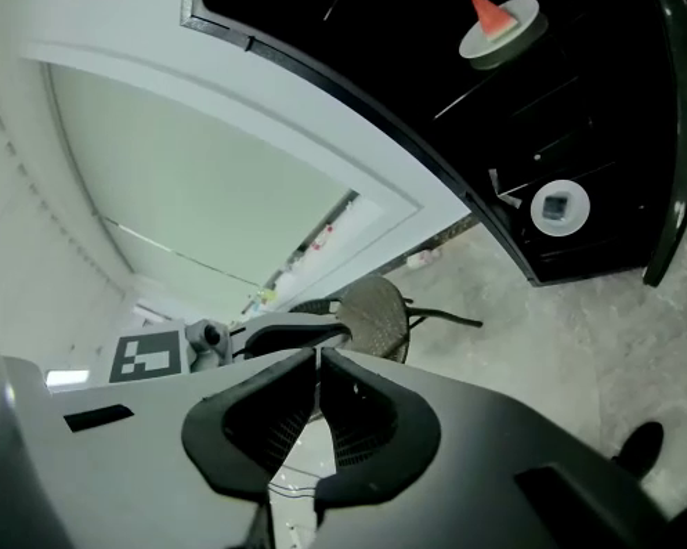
<question>Estimate depth: the point at (x=303, y=122). (in centimeters) A rough figure will do. Say it as you would aloud.</question>
<answer>fifty-four centimetres</answer>
<question>Which is at less depth: the point at (x=487, y=327) or the point at (x=413, y=360)?</question>
<answer>the point at (x=487, y=327)</answer>
<question>The point at (x=333, y=237) is how far from the camera? (in centimeters) A rough figure will do. Say it as you would aloud.</question>
<answer>one hundred nineteen centimetres</answer>
